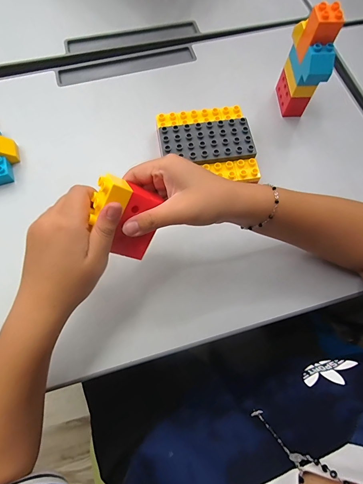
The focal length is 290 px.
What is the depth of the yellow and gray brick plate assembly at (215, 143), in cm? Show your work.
Opposite edges: (159, 143), (254, 143)
True span ≈ 13.8 cm
Span in pixels = 254 - 159 = 95 px
Distance from the camera = focal length · true span / span in pixels = 290 · 13.8 / 95 = 42.1 cm
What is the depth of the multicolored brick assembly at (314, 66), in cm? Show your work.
Opposite edges: (327, 2), (292, 117)
True span ≈ 17.4 cm
Span in pixels = √((327 - 292)² + (117 - 2)²) = 120 px
Distance from the camera = focal length · true span / span in pixels = 290 · 17.4 / 120 = 42.0 cm
